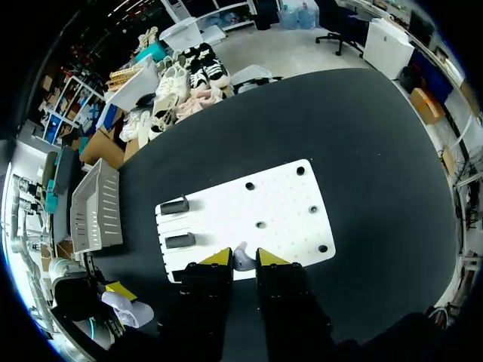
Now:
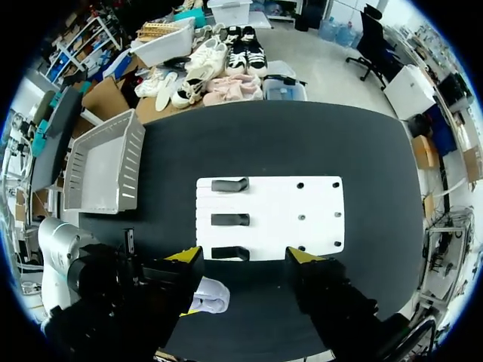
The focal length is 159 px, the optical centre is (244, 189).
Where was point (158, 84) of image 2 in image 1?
[136, 126]
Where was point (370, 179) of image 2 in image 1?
[354, 148]
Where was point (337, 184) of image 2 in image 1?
[302, 169]
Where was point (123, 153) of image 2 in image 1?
[97, 198]
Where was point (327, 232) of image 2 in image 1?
[301, 236]
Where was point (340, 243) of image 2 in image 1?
[327, 247]
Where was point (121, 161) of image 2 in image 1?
[97, 205]
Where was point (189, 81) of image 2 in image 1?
[156, 115]
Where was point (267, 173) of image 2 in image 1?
[214, 183]
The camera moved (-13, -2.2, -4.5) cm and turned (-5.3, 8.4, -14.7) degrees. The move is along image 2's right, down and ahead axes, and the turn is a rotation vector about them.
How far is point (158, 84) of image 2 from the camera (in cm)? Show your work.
Same point in image 1: (136, 126)
Lens distortion: too large to triangulate
Depth ≈ 61.5 cm
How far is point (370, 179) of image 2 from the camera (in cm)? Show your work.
Same point in image 1: (354, 148)
Lens distortion: too large to triangulate
Depth ≈ 29.7 cm
